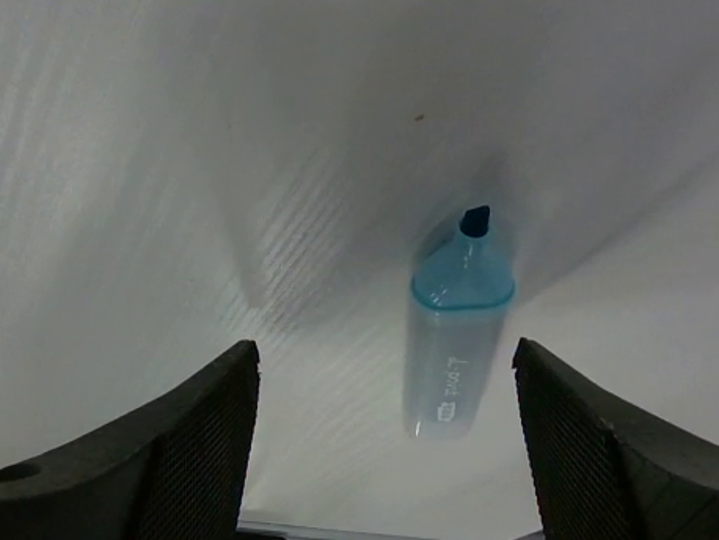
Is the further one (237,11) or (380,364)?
(380,364)

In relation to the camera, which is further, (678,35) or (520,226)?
(520,226)

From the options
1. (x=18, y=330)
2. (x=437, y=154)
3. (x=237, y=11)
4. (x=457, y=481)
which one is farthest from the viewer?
(x=457, y=481)

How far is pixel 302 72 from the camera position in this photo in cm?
9.9

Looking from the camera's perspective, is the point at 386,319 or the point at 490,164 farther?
the point at 386,319

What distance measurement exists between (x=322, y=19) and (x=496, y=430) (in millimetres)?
174

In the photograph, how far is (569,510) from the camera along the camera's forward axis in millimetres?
103

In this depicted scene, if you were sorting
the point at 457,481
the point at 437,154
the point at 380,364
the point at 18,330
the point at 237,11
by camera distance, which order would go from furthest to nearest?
the point at 457,481
the point at 380,364
the point at 18,330
the point at 437,154
the point at 237,11

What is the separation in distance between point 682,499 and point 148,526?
67 mm

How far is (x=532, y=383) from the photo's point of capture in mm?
130

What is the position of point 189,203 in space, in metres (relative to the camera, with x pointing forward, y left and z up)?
(0.122, 0.033, 0.013)

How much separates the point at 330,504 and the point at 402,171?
8.34 inches

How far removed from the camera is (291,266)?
13.9 centimetres

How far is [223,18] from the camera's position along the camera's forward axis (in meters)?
0.091

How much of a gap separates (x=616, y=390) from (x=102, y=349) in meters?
0.161

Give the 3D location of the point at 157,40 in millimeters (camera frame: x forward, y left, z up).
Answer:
(94, 30, 35)

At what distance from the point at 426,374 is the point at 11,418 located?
0.421ft

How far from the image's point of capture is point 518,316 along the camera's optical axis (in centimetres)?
16.2

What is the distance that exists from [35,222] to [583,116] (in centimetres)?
10.7

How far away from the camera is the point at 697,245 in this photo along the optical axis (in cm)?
14.2

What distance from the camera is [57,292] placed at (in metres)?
0.142

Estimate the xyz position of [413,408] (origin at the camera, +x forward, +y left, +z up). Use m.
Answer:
(0.191, -0.017, -0.043)

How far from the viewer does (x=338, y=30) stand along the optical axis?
0.307 feet
